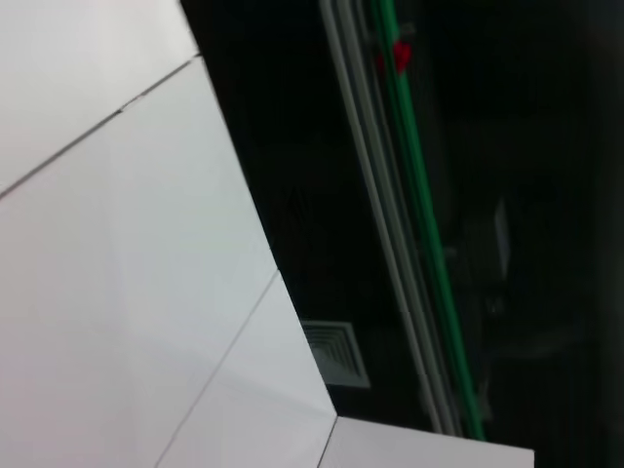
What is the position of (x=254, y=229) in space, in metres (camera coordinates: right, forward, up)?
(-0.090, 1.056, 0.013)

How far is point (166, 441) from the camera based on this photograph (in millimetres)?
829

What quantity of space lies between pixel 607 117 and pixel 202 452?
215.6 cm

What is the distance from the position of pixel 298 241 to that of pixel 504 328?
1.189 metres

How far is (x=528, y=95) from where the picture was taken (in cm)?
244.5

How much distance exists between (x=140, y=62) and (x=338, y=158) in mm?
1897

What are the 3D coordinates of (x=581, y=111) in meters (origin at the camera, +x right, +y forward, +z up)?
(1.105, 2.403, 0.502)

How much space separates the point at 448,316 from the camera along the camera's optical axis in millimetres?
2998

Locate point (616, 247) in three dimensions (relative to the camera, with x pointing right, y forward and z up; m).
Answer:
(1.384, 2.670, -0.046)

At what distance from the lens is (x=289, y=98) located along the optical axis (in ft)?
8.607

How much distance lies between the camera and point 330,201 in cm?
283.2

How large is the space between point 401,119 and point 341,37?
40.8cm

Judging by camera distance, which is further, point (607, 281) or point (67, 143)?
point (607, 281)

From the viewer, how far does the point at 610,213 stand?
8.493ft

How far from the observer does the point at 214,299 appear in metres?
0.939

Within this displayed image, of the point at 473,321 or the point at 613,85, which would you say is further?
the point at 473,321

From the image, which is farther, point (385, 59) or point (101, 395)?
point (385, 59)

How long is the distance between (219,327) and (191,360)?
8.4 cm

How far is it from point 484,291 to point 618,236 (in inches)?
27.28

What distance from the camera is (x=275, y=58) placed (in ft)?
8.352

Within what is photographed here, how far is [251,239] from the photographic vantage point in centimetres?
104.5

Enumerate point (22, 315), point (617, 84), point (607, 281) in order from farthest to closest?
point (607, 281), point (617, 84), point (22, 315)

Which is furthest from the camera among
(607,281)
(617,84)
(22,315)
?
(607,281)
